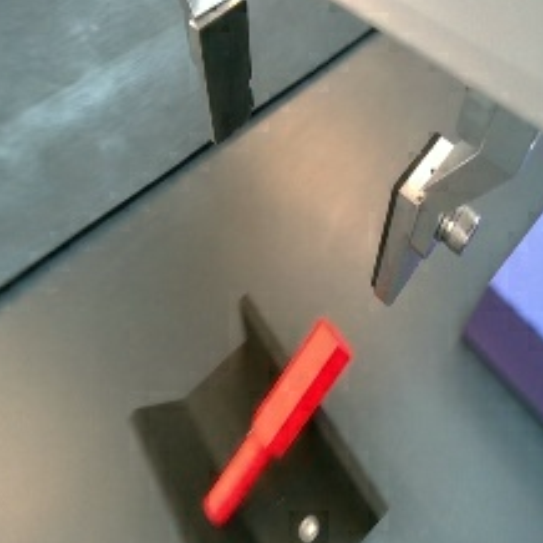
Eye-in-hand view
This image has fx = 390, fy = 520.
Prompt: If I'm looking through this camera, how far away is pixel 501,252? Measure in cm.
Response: around 30.4 centimetres

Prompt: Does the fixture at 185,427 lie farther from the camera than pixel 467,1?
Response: yes

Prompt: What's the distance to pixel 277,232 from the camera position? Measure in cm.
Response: around 32.2 centimetres

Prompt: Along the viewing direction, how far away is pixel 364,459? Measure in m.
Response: around 0.244 metres

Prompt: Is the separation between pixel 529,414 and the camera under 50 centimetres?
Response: yes

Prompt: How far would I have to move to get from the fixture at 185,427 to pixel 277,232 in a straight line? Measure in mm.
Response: around 138 millimetres

